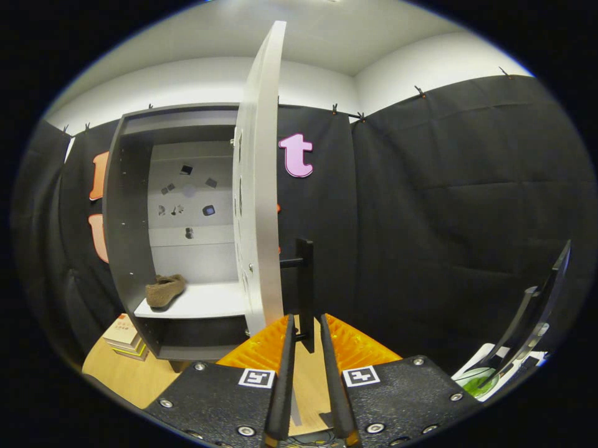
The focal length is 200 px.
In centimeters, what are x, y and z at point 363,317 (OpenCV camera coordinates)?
(37.3, 62.2, 102.8)

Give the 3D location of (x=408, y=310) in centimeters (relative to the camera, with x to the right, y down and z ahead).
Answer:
(51.7, 46.4, 78.5)

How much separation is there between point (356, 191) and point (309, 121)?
0.501 metres

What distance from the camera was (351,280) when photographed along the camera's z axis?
105.5cm

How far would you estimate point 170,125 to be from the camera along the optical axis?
15.88 inches

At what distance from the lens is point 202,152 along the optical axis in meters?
0.703

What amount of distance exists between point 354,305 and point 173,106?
1317mm

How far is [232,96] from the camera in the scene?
34.86 inches

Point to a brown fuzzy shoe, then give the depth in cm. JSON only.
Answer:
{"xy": [164, 290], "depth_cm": 45.0}

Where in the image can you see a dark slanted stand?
(532, 317)

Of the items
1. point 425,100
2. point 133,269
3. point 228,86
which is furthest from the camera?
point 228,86

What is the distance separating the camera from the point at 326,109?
982 mm

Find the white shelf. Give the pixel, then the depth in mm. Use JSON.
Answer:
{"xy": [204, 301], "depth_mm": 524}

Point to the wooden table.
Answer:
(130, 377)

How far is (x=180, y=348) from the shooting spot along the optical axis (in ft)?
1.536

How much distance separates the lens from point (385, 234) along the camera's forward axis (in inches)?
36.78

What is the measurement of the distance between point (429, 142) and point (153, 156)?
3.709 feet

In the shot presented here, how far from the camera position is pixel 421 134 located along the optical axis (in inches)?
27.71

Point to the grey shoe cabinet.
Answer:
(127,206)

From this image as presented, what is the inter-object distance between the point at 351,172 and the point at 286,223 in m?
0.468

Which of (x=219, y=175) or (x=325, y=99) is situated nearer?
(x=219, y=175)

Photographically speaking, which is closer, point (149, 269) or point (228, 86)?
point (149, 269)
